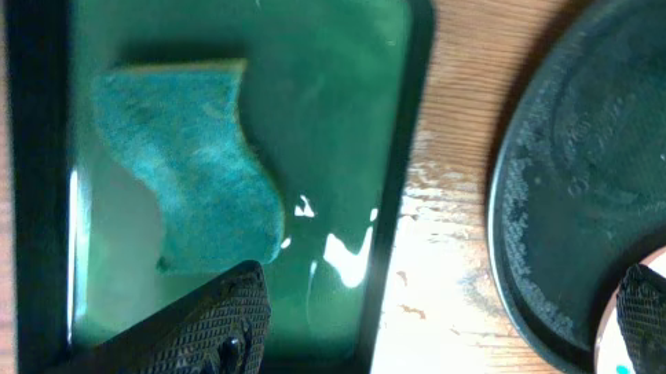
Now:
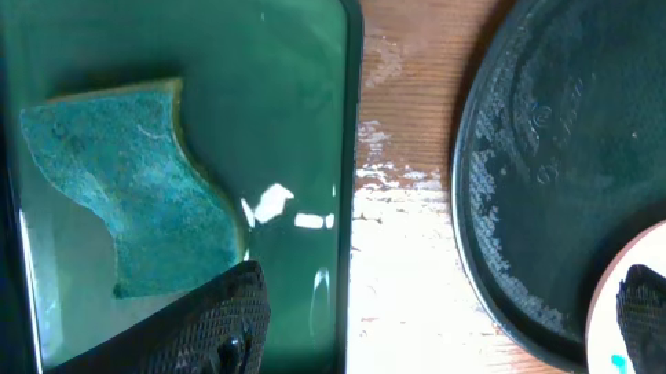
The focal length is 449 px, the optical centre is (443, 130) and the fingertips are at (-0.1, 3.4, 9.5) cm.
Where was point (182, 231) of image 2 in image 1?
[232, 211]
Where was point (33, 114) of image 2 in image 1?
[106, 82]
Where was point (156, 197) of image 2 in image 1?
[211, 175]
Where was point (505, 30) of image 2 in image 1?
[561, 45]
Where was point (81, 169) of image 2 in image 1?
[144, 141]
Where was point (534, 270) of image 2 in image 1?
[553, 277]
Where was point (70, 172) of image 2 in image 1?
[132, 143]
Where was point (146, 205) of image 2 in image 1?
[201, 182]
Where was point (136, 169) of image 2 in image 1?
[197, 146]
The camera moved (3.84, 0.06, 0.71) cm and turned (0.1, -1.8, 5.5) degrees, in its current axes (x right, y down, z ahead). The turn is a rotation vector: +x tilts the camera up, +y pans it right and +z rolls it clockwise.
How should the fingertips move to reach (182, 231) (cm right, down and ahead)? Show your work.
Match in image 1: (232, 211)
Lens distortion: small
Without the rotation = (232, 211) rotated by (-0.1, 1.8, -5.5) degrees = (257, 230)
Disparity in x = 257 − 182 = 75 px
Pixels from centre = 257 − 443 = -186 px
Depth = (focal length × move right − pixels from centre × move ahead) / disparity = (449 × 3.84 − (-186) × 0.71) / 75 = (1724.16 − (-132.06)) / 75 = 1856.22 / 75 = 24.7 cm
Right of the camera = (x − centre x) × depth / focal length = (182 − 443) × 24.7 / 449 = -14.4 cm
Down from the camera = (y − centre y) × depth / focal length = (231 − 130) × 24.7 / 449 = 5.6 cm
From the fingertips = (right, down, depth) − fingertips = (-14.4, 5.6, 24.7) − (-0.1, 3.4, 9.5) = (-14.3, 2.2, 15.2) cm
Between the fingers? no
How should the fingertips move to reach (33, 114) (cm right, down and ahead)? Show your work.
Match in image 1: (106, 82)
Lens distortion: small
Without the rotation = (106, 82) rotated by (-0.1, 1.8, -5.5) degrees = (125, 115)
Disparity in x = 125 − 33 = 92 px
Pixels from centre = 125 − 443 = -318 px
Depth = (focal length × move right − pixels from centre × move ahead) / disparity = (449 × 3.84 − (-318) × 0.71) / 92 = (1724.16 − (-225.78)) / 92 = 1949.94 / 92 = 21.2 cm
Right of the camera ≈ -19.6 cm
Down from the camera ≈ -0.8 cm
From the fingertips = (right, down, depth) − fingertips = (-19.6, -0.8, 21.2) − (-0.1, 3.4, 9.5) = (-19.5, -4.2, 11.7) cm
Between the fingers? no
